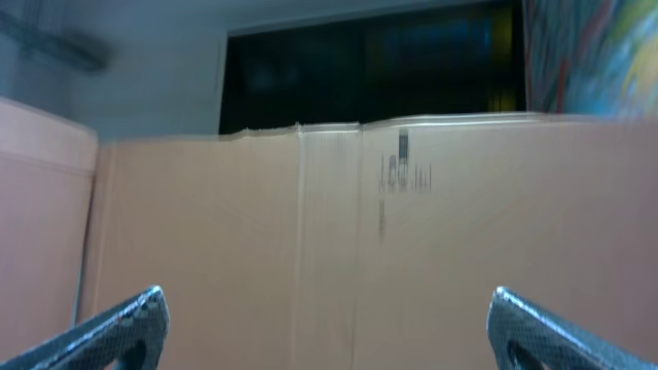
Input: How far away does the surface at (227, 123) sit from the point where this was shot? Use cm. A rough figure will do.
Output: 297 cm
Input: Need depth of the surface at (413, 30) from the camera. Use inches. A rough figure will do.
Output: 98 in
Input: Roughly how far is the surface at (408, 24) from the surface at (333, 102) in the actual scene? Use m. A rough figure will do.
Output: 0.81 m
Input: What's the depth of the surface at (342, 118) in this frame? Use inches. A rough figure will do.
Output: 102 in
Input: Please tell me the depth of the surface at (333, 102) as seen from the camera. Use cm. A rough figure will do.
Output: 264 cm
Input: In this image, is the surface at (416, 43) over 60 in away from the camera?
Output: yes
